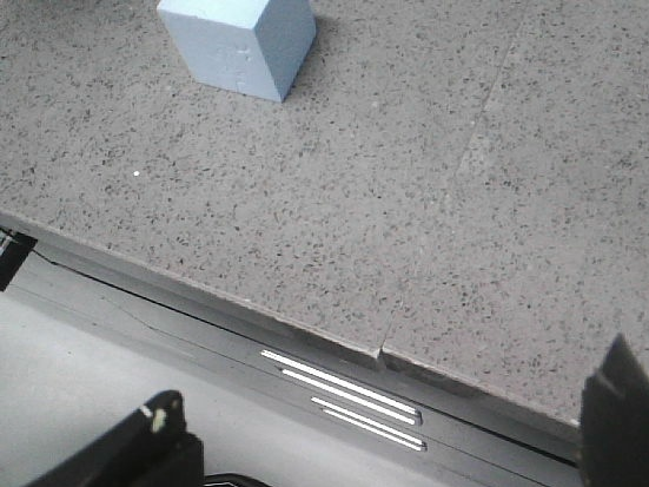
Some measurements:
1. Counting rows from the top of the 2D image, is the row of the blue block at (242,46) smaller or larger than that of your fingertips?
smaller
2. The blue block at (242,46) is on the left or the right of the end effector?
left
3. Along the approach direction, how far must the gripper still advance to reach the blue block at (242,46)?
about 0.241 m
